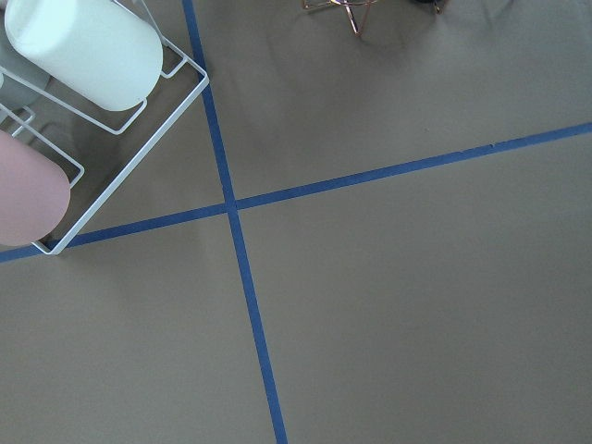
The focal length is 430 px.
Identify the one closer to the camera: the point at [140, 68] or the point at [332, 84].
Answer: point at [140, 68]
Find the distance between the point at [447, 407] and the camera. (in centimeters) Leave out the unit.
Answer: 40
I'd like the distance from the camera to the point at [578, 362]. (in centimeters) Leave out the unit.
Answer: 41
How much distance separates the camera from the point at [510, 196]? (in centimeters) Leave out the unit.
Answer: 42
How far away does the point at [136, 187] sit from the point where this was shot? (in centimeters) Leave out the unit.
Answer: 41
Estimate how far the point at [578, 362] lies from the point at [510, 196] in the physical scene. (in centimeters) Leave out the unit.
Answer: 17
